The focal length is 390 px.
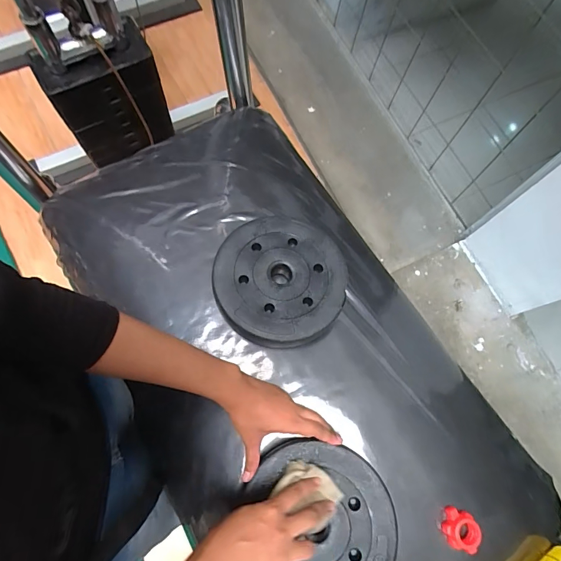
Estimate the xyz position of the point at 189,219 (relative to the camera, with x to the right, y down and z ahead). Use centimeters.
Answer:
(-14.4, -9.6, 61.1)

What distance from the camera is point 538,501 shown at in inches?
20.00

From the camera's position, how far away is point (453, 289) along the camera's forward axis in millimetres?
1196

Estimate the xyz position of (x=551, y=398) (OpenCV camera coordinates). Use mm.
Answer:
(785, 343, 1121)

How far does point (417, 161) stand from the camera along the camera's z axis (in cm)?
134.9

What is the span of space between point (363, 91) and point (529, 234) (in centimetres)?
81.2

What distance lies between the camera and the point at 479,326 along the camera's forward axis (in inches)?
46.43

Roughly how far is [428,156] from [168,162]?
102.2 centimetres

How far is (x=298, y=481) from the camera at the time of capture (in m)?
0.433

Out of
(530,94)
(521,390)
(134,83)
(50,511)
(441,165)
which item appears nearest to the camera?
(50,511)

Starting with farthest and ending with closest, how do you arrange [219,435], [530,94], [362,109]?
[530,94] → [362,109] → [219,435]

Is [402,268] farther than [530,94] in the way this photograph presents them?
No

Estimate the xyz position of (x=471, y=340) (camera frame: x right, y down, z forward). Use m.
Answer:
(0.575, 0.180, 1.165)

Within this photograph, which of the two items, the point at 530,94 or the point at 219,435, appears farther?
the point at 530,94

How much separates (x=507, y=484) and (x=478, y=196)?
1488 millimetres

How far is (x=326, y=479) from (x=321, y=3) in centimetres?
166.2

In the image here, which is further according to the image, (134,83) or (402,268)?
(402,268)

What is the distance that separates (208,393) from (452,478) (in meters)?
0.342

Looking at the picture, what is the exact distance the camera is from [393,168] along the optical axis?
53.34 inches

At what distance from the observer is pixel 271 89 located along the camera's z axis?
1446 millimetres

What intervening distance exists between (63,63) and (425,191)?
43.07 inches

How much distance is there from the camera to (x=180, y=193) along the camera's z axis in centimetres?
62.7

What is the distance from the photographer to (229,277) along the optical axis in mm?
535
